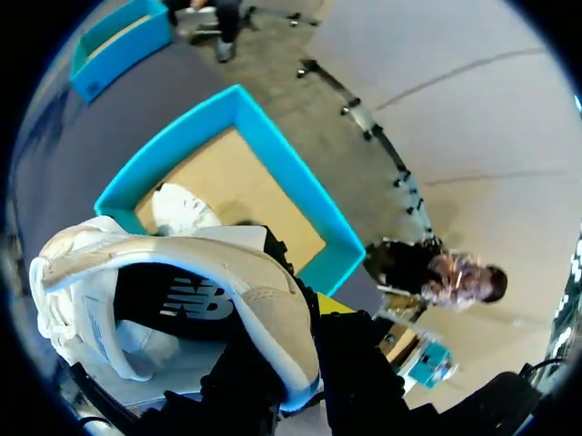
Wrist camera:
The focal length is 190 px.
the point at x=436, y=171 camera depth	132 cm
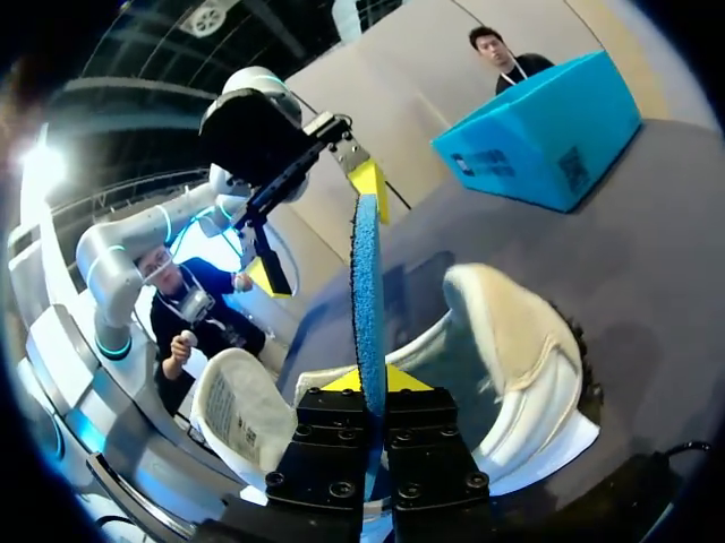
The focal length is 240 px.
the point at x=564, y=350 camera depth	6 cm
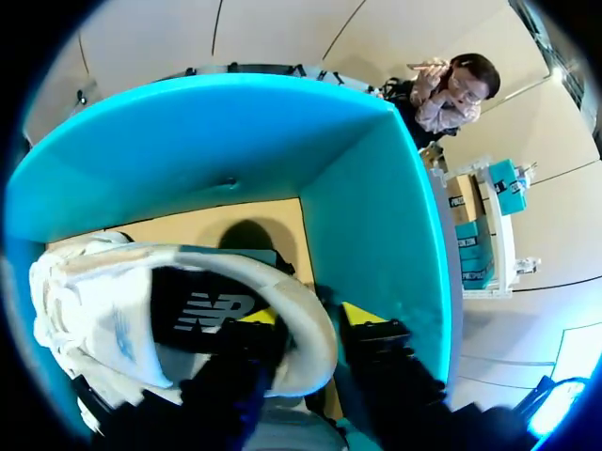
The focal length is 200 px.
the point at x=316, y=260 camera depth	18 cm
